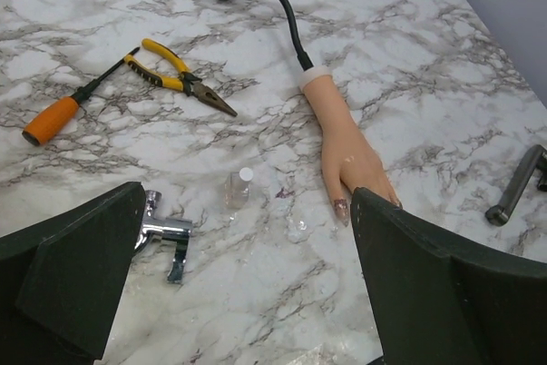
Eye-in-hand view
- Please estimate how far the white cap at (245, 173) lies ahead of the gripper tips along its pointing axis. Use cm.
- 13.9 cm.
